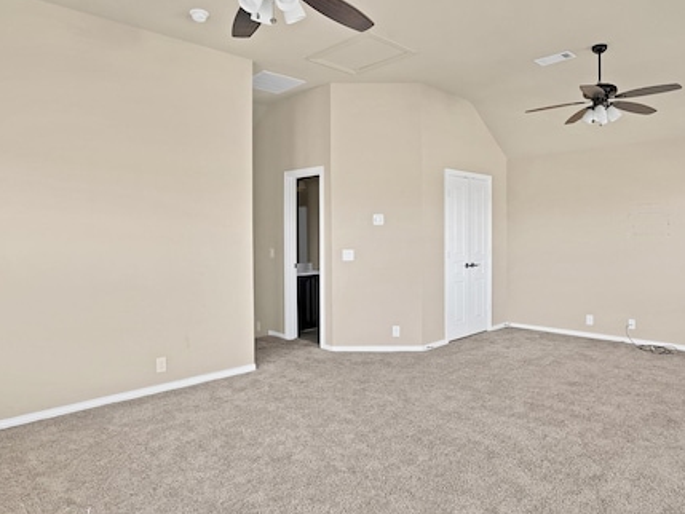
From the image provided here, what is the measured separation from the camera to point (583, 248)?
5.79 m

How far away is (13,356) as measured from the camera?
143 inches

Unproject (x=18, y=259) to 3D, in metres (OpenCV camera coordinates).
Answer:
(-2.24, 0.01, 3.62)

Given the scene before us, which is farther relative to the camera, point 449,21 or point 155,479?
point 449,21

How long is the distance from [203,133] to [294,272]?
221 cm

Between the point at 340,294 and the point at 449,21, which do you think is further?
the point at 340,294

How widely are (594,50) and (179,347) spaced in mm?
4413

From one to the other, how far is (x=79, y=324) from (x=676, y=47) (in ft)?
17.3

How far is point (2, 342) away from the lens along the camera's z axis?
3.58 meters

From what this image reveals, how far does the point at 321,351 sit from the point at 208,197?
6.83 ft

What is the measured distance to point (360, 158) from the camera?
17.3 ft

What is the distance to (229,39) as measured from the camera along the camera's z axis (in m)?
4.19

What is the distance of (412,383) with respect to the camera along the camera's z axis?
4178 mm

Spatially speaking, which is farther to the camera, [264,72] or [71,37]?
[264,72]

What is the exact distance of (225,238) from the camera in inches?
181

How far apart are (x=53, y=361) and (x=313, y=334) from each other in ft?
10.3

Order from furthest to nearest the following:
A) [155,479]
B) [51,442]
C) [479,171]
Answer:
[479,171] > [51,442] > [155,479]

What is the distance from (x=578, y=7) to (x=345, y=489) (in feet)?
11.5

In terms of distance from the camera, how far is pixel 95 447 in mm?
3199

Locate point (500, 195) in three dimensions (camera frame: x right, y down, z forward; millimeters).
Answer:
(2225, -860, 6394)

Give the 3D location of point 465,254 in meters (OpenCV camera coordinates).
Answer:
(1.58, -0.03, 5.89)

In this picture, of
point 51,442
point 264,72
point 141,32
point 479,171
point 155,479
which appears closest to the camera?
point 155,479

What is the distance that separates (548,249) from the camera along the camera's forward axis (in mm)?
6116
